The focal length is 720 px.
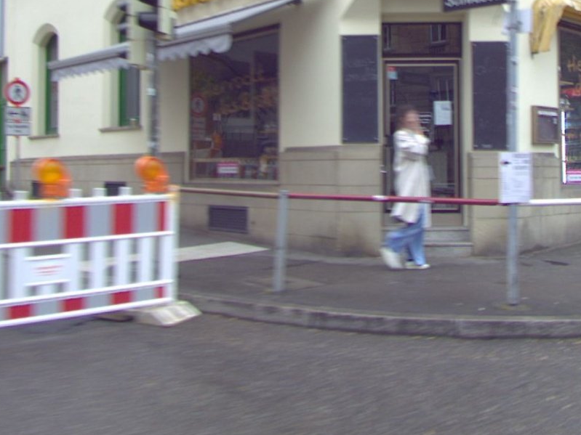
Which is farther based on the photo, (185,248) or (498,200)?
(185,248)

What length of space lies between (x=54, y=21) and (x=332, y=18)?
8.56 m

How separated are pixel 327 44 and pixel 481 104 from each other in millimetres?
2036

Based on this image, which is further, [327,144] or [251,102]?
[251,102]

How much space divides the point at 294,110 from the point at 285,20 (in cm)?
119

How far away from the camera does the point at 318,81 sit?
9119 mm

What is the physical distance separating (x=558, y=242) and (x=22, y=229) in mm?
6530

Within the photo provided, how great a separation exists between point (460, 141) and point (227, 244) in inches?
131

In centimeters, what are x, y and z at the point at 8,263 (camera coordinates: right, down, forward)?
(-336, 51, 895)

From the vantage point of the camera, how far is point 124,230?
6.02 m

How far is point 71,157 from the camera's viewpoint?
48.1 ft

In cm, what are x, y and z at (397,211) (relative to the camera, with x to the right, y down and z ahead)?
(115, -6, 766)

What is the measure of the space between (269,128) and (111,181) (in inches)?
176

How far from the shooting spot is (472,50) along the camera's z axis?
8.60 meters

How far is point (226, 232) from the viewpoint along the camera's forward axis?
1061cm

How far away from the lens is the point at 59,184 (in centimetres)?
1501

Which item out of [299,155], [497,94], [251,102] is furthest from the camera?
[251,102]

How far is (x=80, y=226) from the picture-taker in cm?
579

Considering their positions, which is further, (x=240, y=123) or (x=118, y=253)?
(x=240, y=123)

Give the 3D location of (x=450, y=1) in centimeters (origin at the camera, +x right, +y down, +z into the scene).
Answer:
(145, -188, 630)

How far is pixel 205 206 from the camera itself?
1106 cm

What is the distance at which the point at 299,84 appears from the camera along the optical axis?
30.9ft

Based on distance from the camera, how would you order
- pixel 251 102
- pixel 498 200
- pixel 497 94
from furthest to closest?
pixel 251 102
pixel 497 94
pixel 498 200
